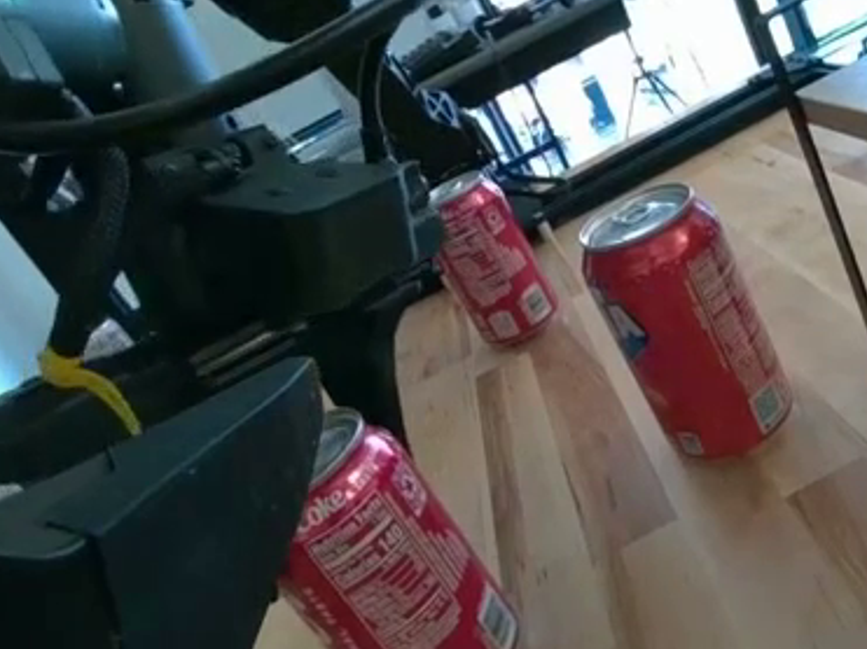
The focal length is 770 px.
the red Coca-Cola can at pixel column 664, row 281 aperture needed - 6.2 centimetres
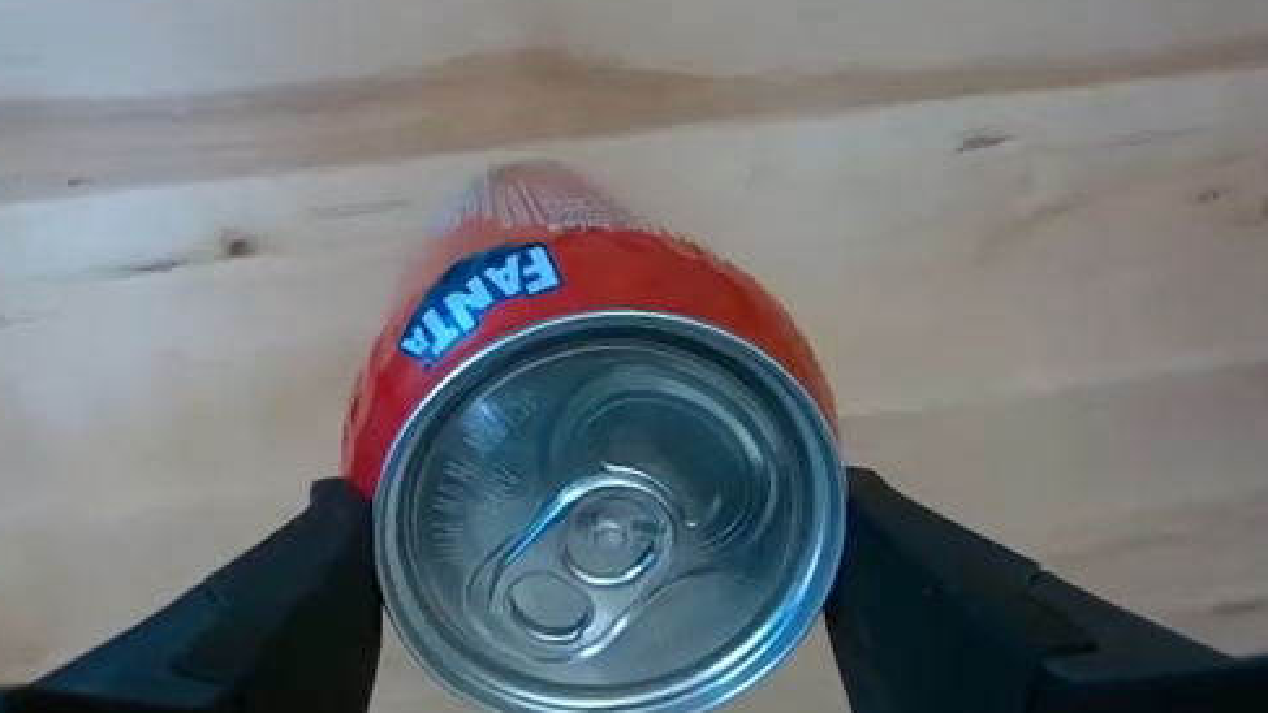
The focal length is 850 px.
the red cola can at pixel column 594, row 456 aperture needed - 6.0 centimetres
